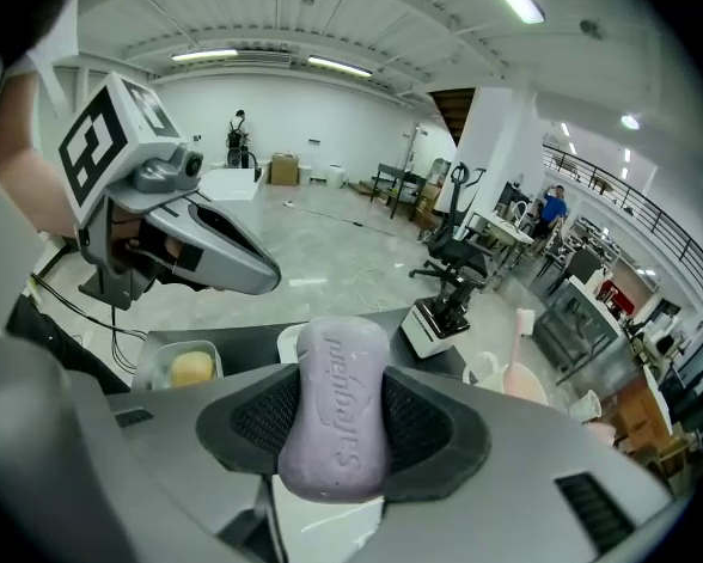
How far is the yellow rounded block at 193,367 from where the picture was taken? The yellow rounded block at 193,367 is at a depth of 14 centimeters.
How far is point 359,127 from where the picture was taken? Point 359,127 is at a depth of 384 centimeters.
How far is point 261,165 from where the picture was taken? Point 261,165 is at a depth of 339 centimeters.
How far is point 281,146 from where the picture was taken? Point 281,146 is at a depth of 370 centimeters.
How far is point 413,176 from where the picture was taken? Point 413,176 is at a depth of 284 centimeters.
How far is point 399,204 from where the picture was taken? Point 399,204 is at a depth of 366 centimeters.
